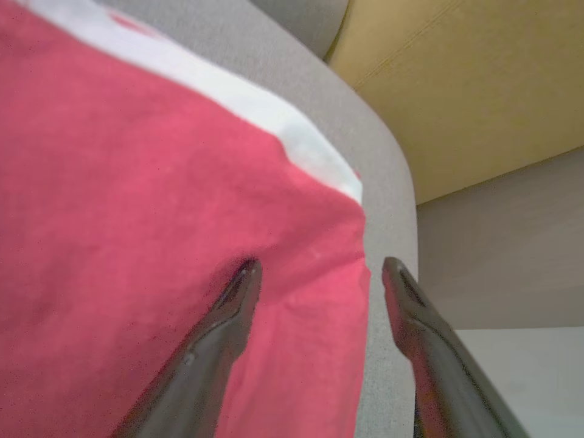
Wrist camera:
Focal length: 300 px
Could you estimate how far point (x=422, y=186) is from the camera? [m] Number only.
0.502

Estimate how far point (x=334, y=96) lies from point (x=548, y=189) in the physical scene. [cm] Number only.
35.4

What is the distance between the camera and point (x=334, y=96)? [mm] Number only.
328

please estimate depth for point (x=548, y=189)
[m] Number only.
0.413

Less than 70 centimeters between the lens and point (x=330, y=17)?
Yes.

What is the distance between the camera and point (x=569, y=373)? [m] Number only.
0.455

